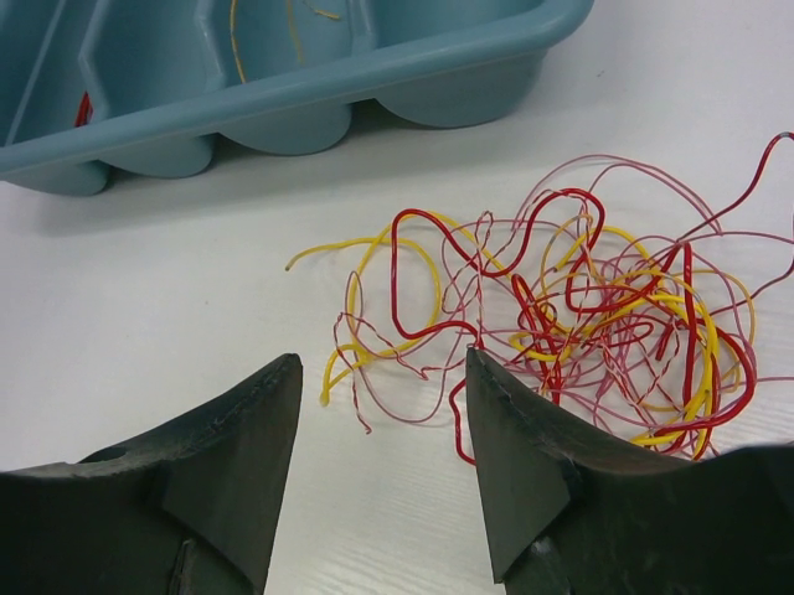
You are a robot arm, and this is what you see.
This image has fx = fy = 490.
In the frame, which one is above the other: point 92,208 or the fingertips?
point 92,208

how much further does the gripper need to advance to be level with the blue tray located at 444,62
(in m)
0.159 metres

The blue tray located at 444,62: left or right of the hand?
right

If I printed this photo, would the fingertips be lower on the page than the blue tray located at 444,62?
yes

